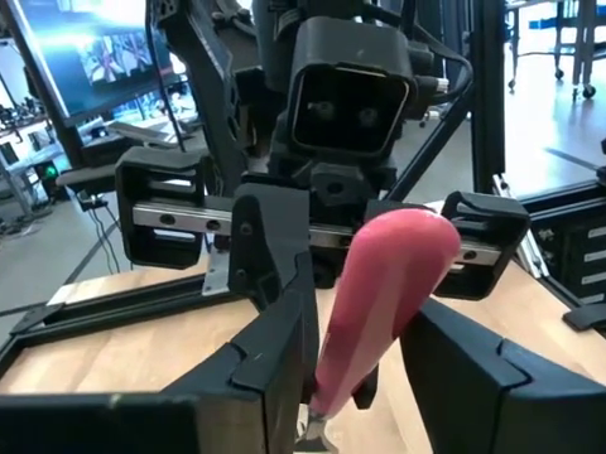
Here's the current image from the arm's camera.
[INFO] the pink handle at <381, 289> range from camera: 7.3 centimeters
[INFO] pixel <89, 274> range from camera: 284.1 centimeters
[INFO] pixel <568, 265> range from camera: 62.4 centimeters
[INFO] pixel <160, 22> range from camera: 44.1 centimeters
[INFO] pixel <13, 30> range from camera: 78.0 centimeters
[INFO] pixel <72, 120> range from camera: 88.7 centimeters
